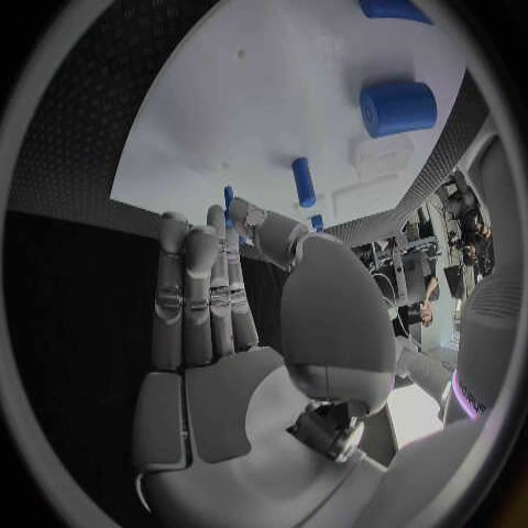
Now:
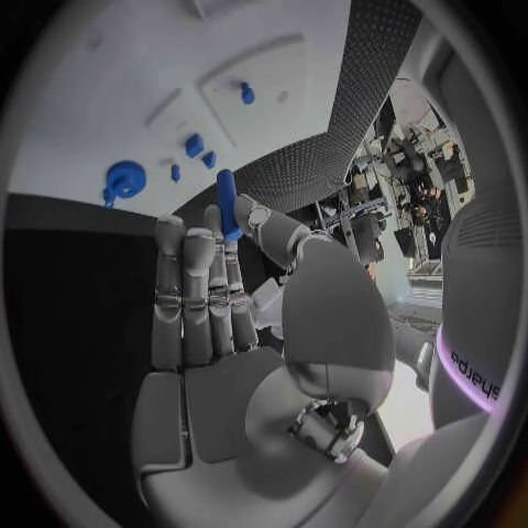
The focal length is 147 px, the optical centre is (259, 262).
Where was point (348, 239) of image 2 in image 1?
[398, 275]
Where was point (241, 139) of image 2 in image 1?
[342, 214]
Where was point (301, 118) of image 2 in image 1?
[381, 204]
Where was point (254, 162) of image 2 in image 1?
[342, 223]
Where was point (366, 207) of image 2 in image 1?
[418, 245]
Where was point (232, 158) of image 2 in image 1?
[331, 222]
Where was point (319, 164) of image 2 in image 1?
[384, 222]
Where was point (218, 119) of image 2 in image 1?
[336, 207]
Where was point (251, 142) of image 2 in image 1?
[346, 215]
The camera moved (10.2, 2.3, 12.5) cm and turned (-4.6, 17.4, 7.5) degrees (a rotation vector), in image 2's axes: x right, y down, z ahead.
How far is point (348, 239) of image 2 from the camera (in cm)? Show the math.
In image 1: (398, 275)
Lens distortion: too large to triangulate
Estimated depth ≈ 110.2 cm
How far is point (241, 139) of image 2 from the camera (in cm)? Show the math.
In image 1: (342, 214)
Lens distortion: too large to triangulate
Estimated depth ≈ 19.1 cm
